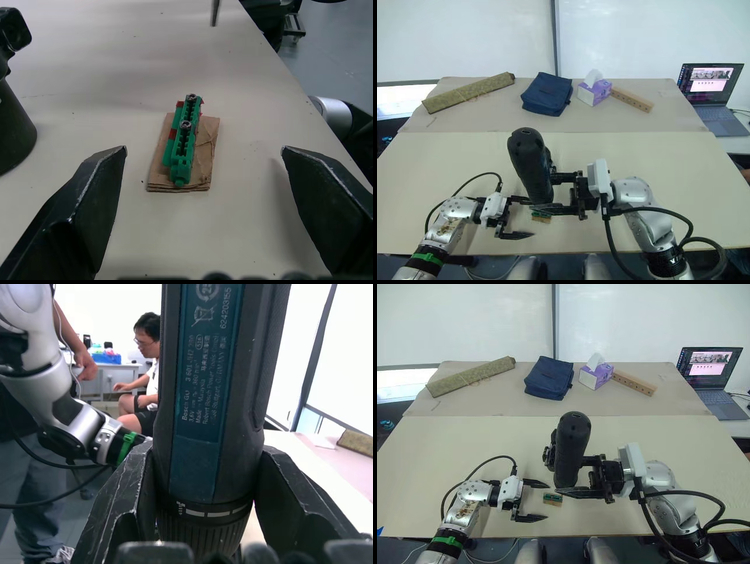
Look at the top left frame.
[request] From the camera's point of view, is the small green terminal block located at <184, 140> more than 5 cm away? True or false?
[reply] true
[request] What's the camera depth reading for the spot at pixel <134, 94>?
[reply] 13.8 cm
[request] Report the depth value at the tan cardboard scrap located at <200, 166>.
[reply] 9.9 cm
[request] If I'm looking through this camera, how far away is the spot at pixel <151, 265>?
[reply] 7.3 cm
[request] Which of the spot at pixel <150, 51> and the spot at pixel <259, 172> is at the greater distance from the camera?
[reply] the spot at pixel <150, 51>
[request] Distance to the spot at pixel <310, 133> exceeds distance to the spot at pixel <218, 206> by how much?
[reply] 2.7 cm
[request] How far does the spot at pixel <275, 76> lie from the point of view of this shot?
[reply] 15.2 cm
